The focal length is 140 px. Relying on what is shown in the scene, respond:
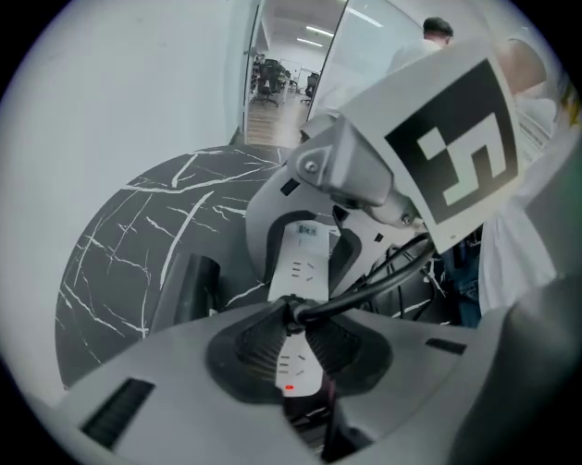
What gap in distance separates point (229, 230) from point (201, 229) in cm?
3.9

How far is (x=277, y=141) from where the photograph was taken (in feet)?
5.638

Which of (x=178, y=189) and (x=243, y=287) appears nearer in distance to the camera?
(x=243, y=287)

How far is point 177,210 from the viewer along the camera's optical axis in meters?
0.170

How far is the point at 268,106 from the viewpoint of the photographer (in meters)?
2.501

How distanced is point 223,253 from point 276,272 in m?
0.070

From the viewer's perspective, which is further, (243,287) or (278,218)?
(243,287)

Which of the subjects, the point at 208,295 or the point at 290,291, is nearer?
the point at 208,295

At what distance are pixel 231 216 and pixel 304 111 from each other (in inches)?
143.17

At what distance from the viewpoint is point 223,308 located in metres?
0.124

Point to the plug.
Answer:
[293,314]

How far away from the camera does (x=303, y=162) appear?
0.082m

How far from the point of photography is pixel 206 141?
790 millimetres

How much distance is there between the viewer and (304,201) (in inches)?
3.95

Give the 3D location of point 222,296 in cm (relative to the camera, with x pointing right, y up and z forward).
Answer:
(-7.2, -6.7, 13.0)

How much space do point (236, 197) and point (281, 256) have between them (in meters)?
0.123

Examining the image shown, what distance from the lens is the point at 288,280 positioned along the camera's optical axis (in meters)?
0.131

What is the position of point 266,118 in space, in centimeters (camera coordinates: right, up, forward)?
(-43.7, 205.9, 210.8)
